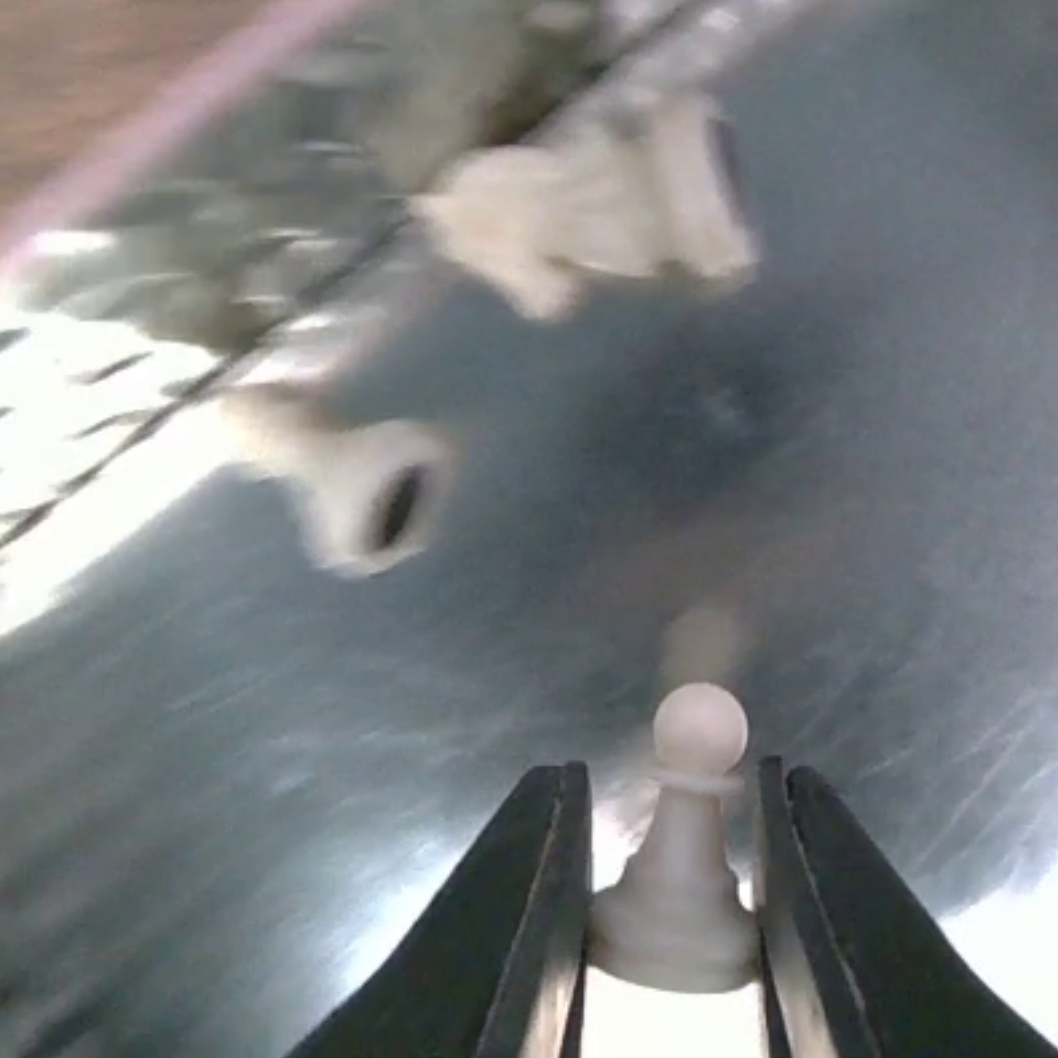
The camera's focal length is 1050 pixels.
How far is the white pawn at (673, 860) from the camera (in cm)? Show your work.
Real size ≈ 2.6 cm
Endpoints: (673, 692), (673, 989)
Apparent size = 989 - 692 = 297 px
Distance from the camera = focal length * real size / apparent size = 1050 * 2.6 / 297 = 9.2 cm
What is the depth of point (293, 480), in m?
0.104
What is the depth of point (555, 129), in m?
0.112
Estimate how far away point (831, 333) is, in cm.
11.1
